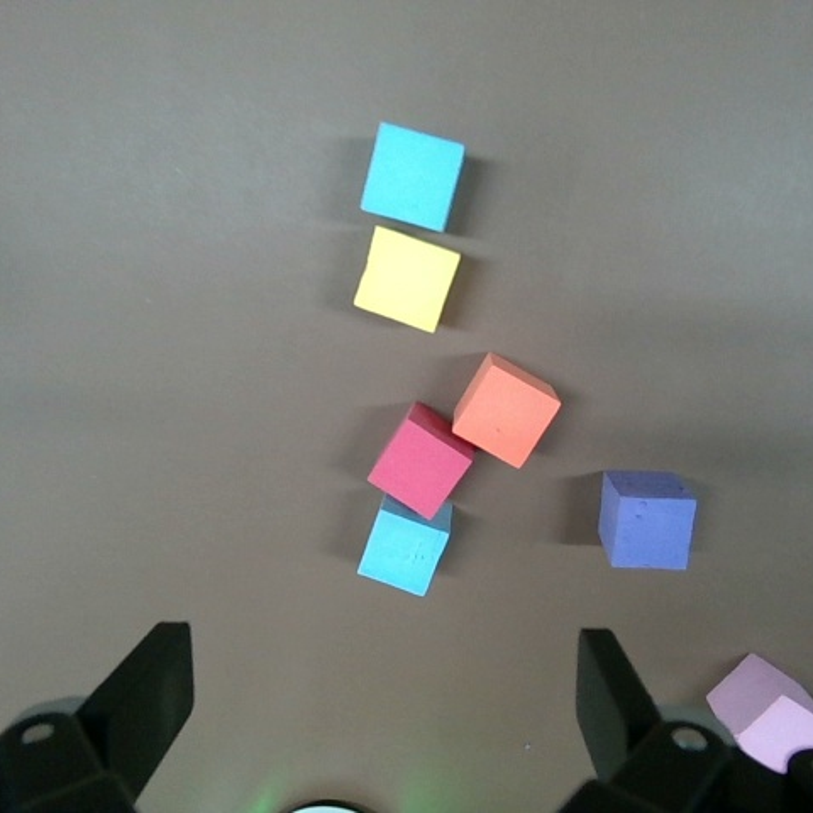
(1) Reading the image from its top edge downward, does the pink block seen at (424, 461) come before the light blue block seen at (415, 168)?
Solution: No
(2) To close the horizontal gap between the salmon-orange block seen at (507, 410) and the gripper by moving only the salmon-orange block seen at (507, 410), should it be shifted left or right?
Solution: Left
